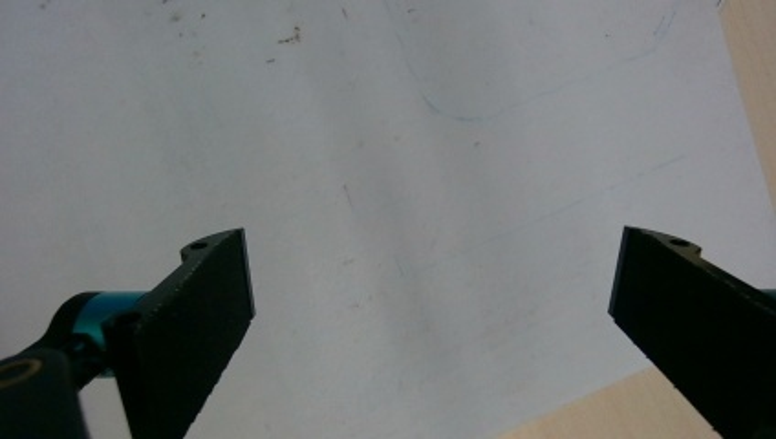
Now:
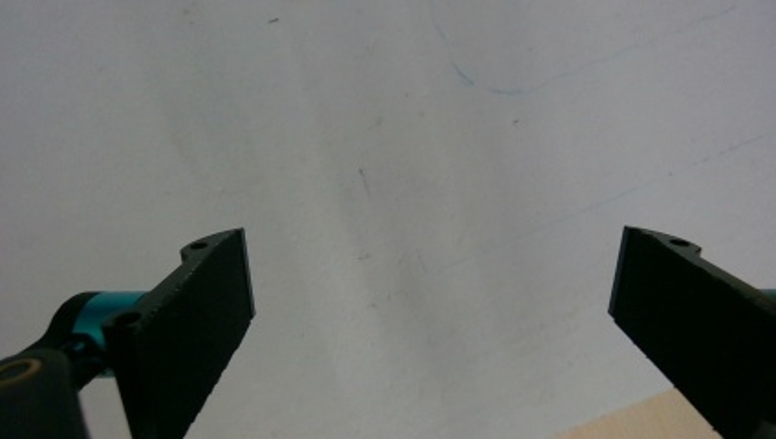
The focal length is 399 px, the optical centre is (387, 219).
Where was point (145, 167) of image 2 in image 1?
[156, 184]
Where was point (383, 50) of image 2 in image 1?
[363, 85]
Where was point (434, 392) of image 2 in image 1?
[412, 384]
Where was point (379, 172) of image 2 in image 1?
[361, 188]
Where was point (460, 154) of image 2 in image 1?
[430, 172]
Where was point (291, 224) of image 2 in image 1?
[284, 233]
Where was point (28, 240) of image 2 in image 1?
[50, 249]
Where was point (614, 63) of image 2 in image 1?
[557, 95]
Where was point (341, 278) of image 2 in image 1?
[328, 281]
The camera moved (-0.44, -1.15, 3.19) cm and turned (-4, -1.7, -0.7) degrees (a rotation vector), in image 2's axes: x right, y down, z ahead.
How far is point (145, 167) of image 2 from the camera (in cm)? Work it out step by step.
In image 1: (156, 184)
Lens distortion: small
With the camera's turn undone = (156, 184) rotated by (4, 1.7, 0.7) degrees = (170, 154)
Shift in x = 170 − 145 = 25 px
Pixels from centre = 170 − 387 = -217 px
Depth = (focal length × move right − pixels from centre × move ahead) ÷ shift = (399 × (-0.44) − (-217) × 3.19) ÷ 25 = (-175.56 − (-692.23)) ÷ 25 = 516.67 ÷ 25 = 20.7 cm
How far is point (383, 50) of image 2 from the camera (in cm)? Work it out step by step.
In image 1: (363, 85)
Lens distortion: small
With the camera's turn undone = (363, 85) rotated by (4, 1.7, 0.7) degrees = (376, 53)
Shift in x = 376 − 383 = -7 px, too small to triangulate
Estimated depth ≈ 20.4 cm
